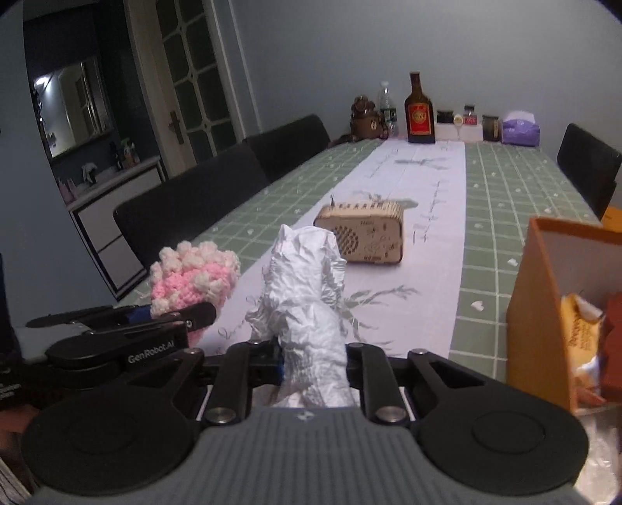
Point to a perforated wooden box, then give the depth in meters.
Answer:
[362, 237], 0.366 meters

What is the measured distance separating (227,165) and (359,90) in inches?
27.22

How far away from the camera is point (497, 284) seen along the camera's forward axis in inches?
11.82

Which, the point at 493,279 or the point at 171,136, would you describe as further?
the point at 171,136

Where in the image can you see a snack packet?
(581, 342)

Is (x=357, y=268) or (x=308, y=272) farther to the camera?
(x=357, y=268)

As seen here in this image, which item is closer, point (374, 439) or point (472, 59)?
point (374, 439)

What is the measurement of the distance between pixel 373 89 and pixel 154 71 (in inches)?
59.83

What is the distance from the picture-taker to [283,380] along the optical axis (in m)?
0.10

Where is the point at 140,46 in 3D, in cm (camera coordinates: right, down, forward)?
(-111.0, -143.7, 131.2)

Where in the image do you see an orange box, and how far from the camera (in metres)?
(544,311), 0.139 metres

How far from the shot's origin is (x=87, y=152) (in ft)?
5.52

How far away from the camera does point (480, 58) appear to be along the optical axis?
0.71 meters

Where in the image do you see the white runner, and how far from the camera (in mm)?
(435, 218), 455 mm

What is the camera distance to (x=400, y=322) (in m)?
0.29

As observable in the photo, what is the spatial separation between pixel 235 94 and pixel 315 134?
0.61m

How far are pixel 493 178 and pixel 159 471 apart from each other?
72.9cm

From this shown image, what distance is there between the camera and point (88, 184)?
1734 mm

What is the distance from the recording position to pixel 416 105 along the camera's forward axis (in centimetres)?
81.0

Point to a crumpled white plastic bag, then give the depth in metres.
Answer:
[307,311], 0.113 metres

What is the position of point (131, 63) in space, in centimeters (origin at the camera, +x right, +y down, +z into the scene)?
(-123.4, -139.7, 141.6)

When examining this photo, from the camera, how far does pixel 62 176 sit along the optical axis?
1528mm
